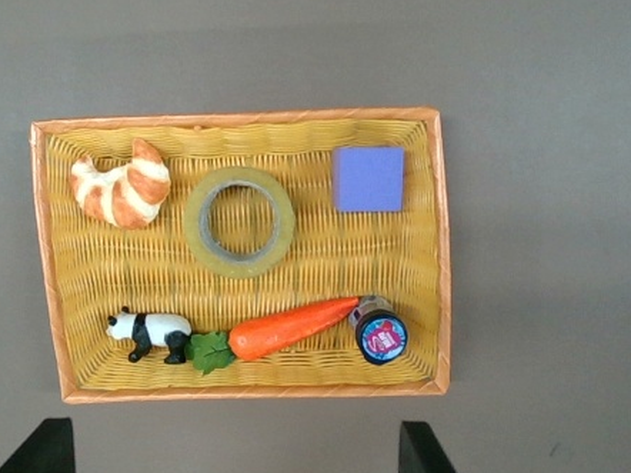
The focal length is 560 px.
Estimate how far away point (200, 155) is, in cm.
58.5
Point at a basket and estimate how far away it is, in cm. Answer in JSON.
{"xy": [103, 267], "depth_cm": 60.1}
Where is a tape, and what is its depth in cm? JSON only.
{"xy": [236, 266], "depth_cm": 55.4}
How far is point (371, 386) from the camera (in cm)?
55.7
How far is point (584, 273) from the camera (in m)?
0.601
